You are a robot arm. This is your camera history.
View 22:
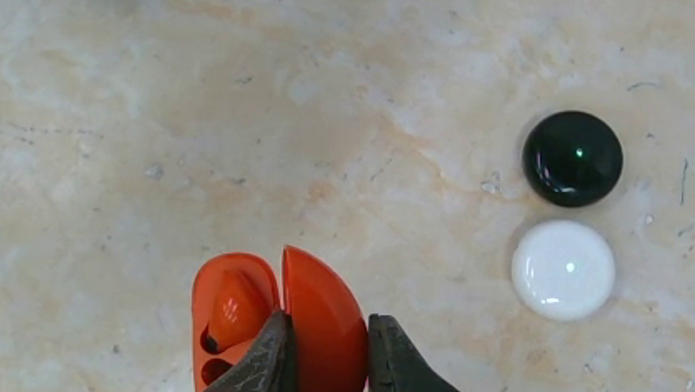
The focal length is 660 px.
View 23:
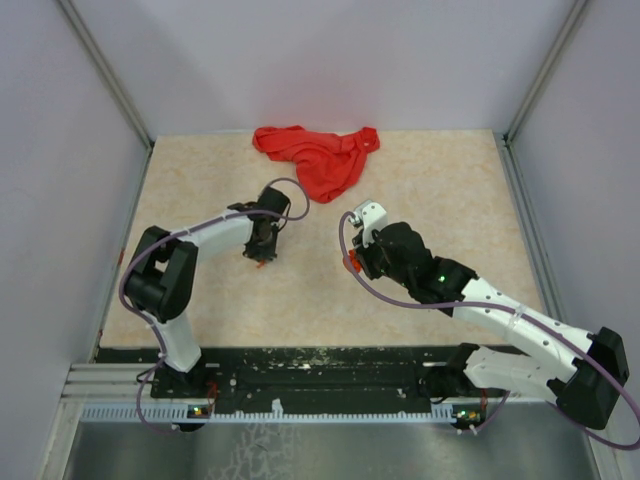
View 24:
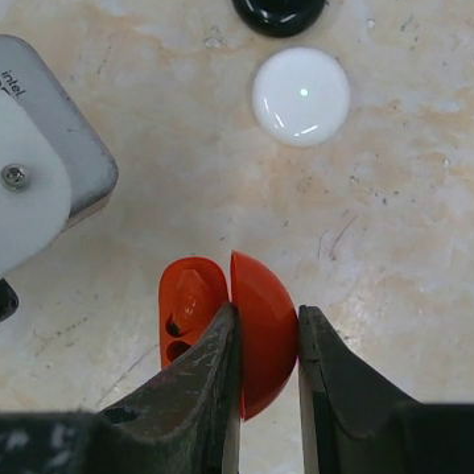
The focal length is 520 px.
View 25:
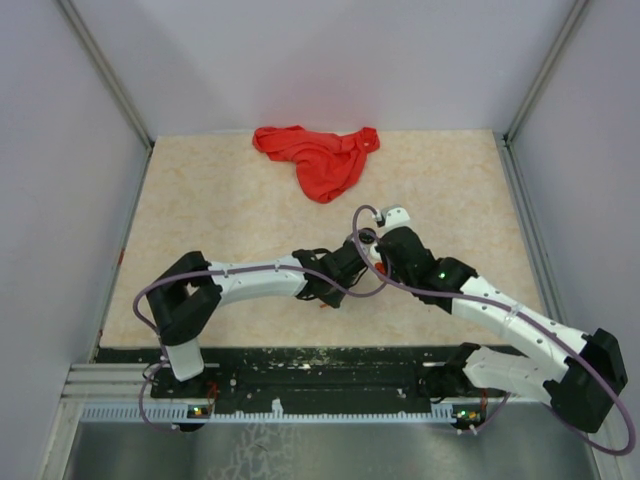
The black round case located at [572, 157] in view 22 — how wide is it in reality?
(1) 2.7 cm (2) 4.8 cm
2
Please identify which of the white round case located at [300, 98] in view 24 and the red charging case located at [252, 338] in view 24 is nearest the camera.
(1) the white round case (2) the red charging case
2
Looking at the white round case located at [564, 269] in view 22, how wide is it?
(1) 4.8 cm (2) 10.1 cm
1
